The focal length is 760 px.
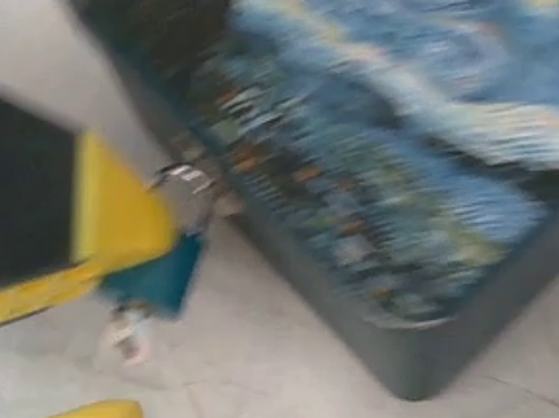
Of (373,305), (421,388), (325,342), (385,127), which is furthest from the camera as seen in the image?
(325,342)

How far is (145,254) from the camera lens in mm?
208

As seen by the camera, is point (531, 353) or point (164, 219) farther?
point (531, 353)

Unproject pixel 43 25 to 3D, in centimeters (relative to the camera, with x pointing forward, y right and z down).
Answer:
(35.5, -10.9, -8.6)

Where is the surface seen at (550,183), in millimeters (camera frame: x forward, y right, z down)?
(188, 70, -7)

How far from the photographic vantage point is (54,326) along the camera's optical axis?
284 millimetres

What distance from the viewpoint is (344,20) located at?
0.739ft

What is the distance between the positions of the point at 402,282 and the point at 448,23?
82mm

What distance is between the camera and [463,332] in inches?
7.80

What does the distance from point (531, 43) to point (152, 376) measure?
16.7cm

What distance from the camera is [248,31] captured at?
9.10 inches

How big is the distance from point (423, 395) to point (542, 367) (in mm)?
41

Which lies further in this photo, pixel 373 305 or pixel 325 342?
pixel 325 342

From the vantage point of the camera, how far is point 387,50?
0.217m

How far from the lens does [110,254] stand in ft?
0.640

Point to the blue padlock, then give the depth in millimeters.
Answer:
(168,267), 216 millimeters

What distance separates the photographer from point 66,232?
188 millimetres

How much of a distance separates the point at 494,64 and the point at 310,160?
2.33 inches

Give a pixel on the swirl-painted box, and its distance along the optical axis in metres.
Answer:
[394, 75], 0.213 metres
